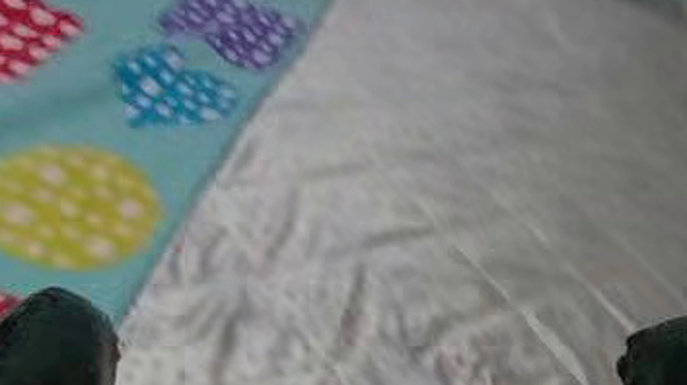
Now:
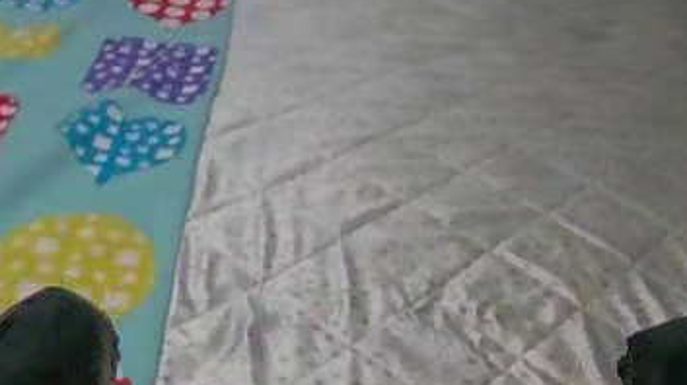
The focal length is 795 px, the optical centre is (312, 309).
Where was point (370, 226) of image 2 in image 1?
[394, 245]
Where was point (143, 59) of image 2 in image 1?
[226, 15]
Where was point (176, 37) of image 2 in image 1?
[267, 2]
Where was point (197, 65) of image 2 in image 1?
[278, 35]
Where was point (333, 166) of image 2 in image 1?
[379, 173]
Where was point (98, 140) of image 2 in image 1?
[146, 83]
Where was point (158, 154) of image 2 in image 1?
[203, 113]
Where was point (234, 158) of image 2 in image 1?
[280, 138]
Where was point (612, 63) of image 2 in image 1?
out of view
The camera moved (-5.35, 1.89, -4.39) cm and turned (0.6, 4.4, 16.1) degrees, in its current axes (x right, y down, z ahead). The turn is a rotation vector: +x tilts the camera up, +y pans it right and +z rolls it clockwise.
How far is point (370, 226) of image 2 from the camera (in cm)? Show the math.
Same point in image 1: (394, 245)
Lens distortion: small
Without the rotation = (394, 245) rotated by (-0.6, -4.4, -16.1) degrees = (314, 242)
Parallax in x = 314 - 370 = -56 px
Pixels from centre = 314 - 312 = 2 px
Depth = (focal length * move right - pixels from centre * move ahead) / parallax = (795 * (-5.35) - 2 * (-4.39)) / (-56) = (-4253.25 - (-8.78)) / (-56) = -4244.47 / (-56) = 75.8 cm
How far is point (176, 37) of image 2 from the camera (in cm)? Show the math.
Same point in image 1: (267, 2)
Lens distortion: small
Without the rotation = (267, 2) rotated by (-0.6, -4.4, -16.1) degrees = (123, 41)
Parallax in x = 123 - 176 = -53 px
Pixels from centre = 123 - 312 = -189 px
Depth = (focal length * move right - pixels from centre * move ahead) / parallax = (795 * (-5.35) - (-189) * (-4.39)) / (-53) = (-4253.25 - 829.71) / (-53) = -5082.96 / (-53) = 95.9 cm
